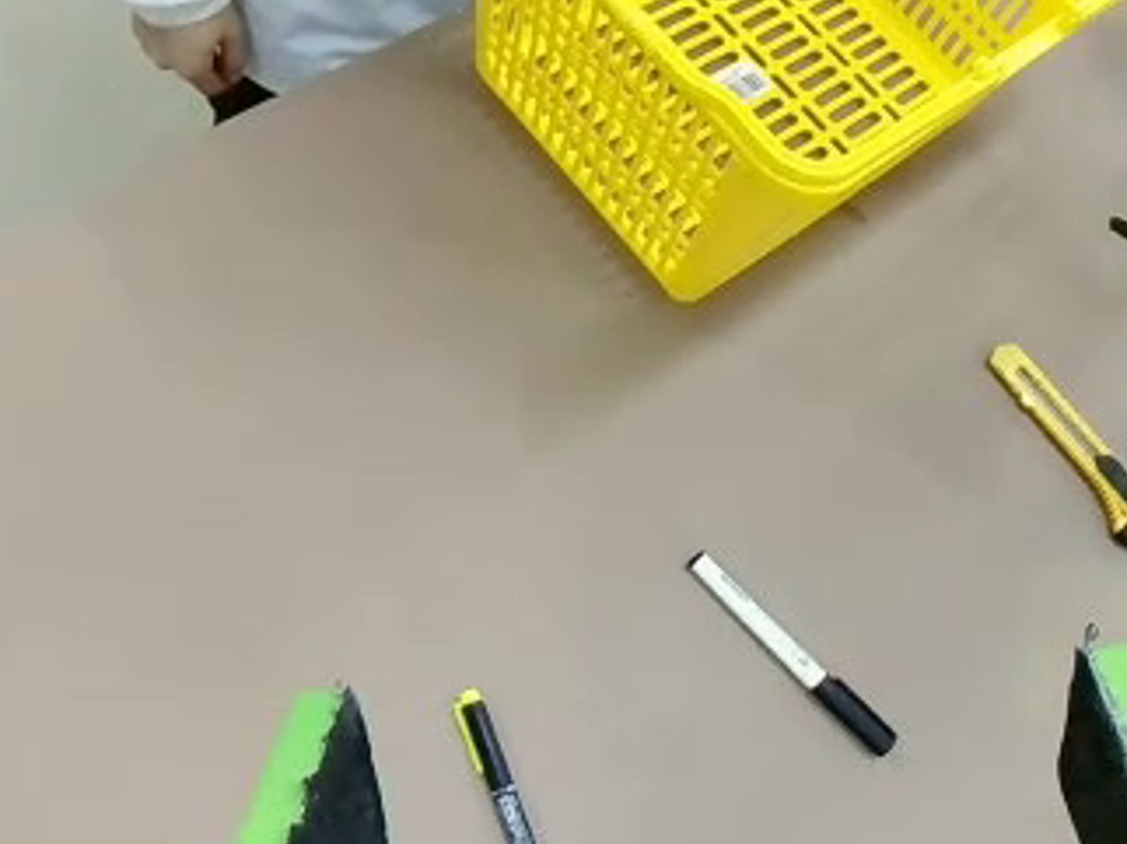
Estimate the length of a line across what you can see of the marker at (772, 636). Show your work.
Physical span ≈ 13.7 cm
Endpoints: (691, 561), (891, 747)
Span in pixels = √((891 − 691)² + (747 − 561)²) = 273 px
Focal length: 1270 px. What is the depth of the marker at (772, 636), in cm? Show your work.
Distance = focal length × physical span ÷ span in pixels = 1270 × 13.7 ÷ 273 = 63.7 cm
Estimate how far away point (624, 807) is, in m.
0.553
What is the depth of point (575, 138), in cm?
64.7
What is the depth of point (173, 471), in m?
0.569
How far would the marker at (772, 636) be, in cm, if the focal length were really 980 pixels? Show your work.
Distance = focal length × physical span ÷ span in pixels = 980 × 13.7 ÷ 273 = 49.2 cm
